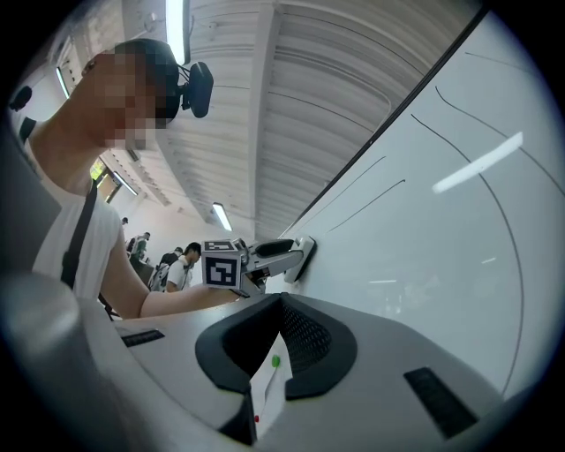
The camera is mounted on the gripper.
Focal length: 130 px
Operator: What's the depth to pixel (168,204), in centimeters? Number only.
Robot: 426.5
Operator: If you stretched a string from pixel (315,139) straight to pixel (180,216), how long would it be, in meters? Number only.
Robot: 5.037
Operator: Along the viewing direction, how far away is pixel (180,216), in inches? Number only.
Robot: 167.9
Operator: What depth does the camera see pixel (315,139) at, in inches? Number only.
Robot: 55.9
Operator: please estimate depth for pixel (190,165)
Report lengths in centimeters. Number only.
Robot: 235.0
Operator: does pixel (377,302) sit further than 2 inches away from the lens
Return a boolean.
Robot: True
